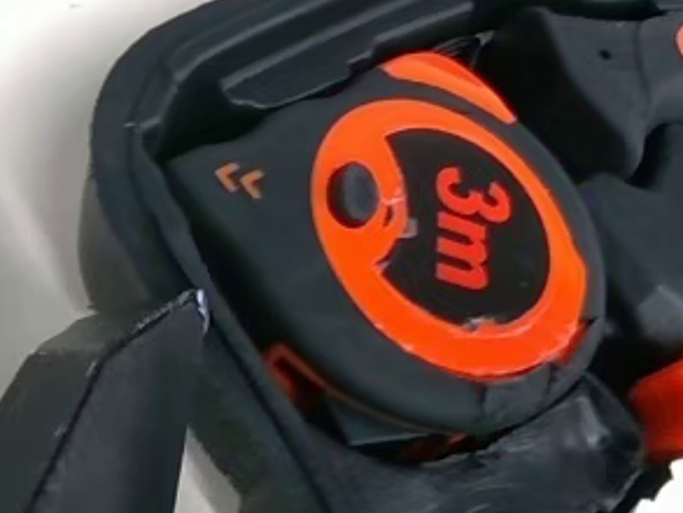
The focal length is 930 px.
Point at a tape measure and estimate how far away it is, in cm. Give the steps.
Location: (395, 236)
Edges: (332, 97), (486, 431)
Size in pixels = √((486 - 332)² + (431 - 97)²) = 368 px
Real size ≈ 5.3 cm
Distance from the camera = focal length · real size / size in pixels = 930 · 5.3 / 368 = 13.4 cm
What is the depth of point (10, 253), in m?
0.13
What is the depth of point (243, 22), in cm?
13.6
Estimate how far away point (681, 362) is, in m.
0.15
